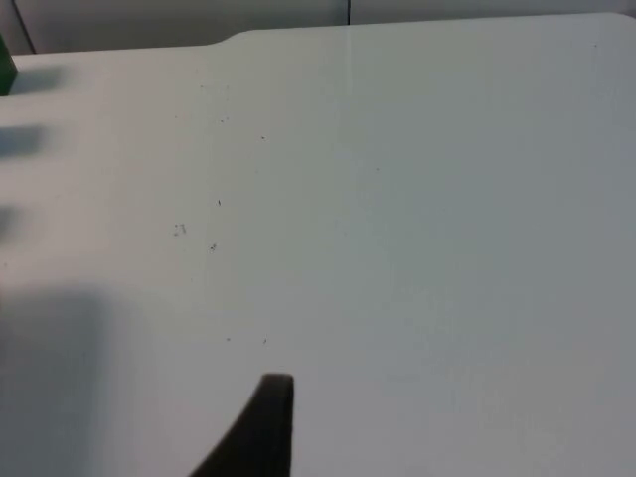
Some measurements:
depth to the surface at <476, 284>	47 centimeters
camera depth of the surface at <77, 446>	40 centimeters
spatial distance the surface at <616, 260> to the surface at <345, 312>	22 centimeters
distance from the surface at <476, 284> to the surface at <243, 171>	24 centimeters
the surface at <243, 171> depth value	57 centimeters
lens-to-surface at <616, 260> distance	48 centimeters
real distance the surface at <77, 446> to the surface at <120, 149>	31 centimeters
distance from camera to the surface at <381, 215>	53 centimeters
